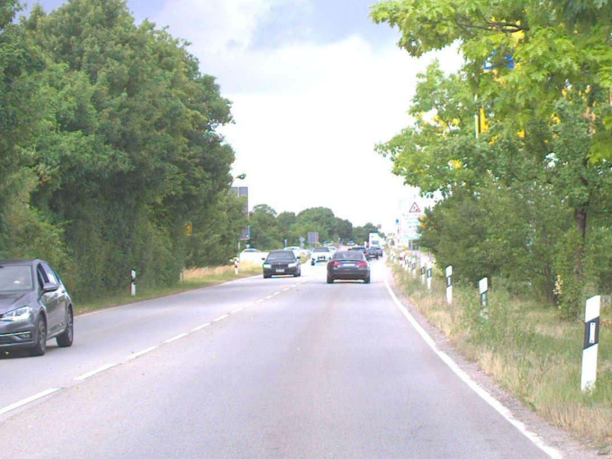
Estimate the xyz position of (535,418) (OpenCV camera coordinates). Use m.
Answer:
(1.95, 1.60, 16.55)

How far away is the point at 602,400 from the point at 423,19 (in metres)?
8.75

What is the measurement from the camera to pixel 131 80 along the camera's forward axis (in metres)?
58.1

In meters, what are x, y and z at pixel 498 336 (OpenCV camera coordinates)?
(2.66, 1.47, 26.90)

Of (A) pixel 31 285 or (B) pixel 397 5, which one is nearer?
(B) pixel 397 5

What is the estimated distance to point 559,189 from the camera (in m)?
40.6

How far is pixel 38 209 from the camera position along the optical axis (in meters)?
48.9

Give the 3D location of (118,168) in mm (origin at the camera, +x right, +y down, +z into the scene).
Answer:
(-5354, -1739, 55859)

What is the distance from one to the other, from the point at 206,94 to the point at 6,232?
88.8 feet

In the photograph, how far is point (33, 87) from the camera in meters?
39.9

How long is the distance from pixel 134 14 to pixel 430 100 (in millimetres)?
9948

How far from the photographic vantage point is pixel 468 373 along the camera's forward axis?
2226 cm

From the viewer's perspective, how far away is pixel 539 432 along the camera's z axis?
15.4 metres

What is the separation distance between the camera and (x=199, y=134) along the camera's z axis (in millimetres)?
68826

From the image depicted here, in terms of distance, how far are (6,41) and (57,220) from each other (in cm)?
1278

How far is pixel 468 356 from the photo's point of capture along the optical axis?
1011 inches

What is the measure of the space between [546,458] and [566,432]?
1816 mm

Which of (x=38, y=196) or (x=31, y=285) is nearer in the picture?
(x=31, y=285)

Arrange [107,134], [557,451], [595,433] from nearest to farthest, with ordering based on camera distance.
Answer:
[557,451] < [595,433] < [107,134]

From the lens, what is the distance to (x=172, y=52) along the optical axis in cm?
6150

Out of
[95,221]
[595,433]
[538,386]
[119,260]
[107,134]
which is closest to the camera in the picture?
[595,433]

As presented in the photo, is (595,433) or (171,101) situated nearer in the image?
(595,433)

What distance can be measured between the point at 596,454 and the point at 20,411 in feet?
19.1
